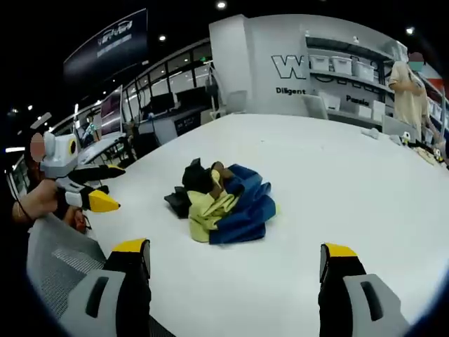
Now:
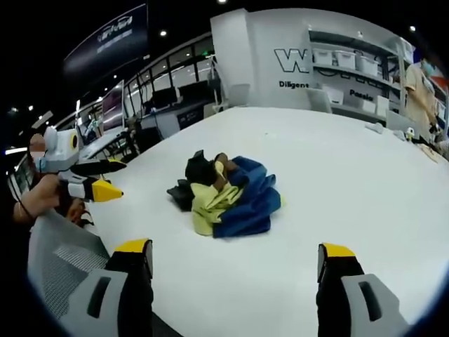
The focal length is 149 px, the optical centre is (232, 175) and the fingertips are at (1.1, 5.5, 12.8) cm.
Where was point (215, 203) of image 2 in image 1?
[212, 210]
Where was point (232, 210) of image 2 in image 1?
[228, 218]
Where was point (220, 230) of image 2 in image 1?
[216, 237]
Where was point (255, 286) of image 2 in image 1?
[251, 290]
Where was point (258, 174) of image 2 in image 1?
[253, 183]
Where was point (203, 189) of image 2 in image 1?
[200, 196]
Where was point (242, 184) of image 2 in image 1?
[238, 192]
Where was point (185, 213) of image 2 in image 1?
[182, 219]
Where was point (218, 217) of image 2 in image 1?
[214, 225]
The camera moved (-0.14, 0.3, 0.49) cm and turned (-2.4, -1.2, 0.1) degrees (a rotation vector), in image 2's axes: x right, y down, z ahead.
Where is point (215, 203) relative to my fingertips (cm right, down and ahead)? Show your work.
In image 1: (212, 210)
Lens distortion: small
Without the rotation = (212, 210) rotated by (2.4, 1.2, -0.1) degrees = (215, 203)
Disparity in x = 215 - 215 = 0 px, too small to triangulate
Depth by eye ≈ 20.5 cm
Right of the camera = (x - centre x) × depth / focal length = (215 - 232) × 20.5 / 149 = -2.3 cm
Down from the camera = (y - centre y) × depth / focal length = (203 - 175) × 20.5 / 149 = 3.9 cm
Offset = (right, down, depth) - fingertips = (-2.3, 3.9, 20.5) - (1.1, 5.5, 12.8) = (-3.4, -1.6, 7.7) cm
Would closing now pinch that exact spot? no
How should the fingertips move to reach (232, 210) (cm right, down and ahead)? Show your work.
In image 1: (228, 218)
Lens distortion: small
Without the rotation = (228, 218) rotated by (2.4, 1.2, -0.1) degrees = (231, 211)
Disparity in x = 231 - 232 = -1 px, too small to triangulate
Depth by eye ≈ 21.5 cm
Right of the camera ≈ -0.1 cm
Down from the camera ≈ 5.2 cm
Offset = (right, down, depth) - fingertips = (-0.1, 5.2, 21.5) - (1.1, 5.5, 12.8) = (-1.2, -0.3, 8.7) cm
Would closing now pinch that exact spot? no
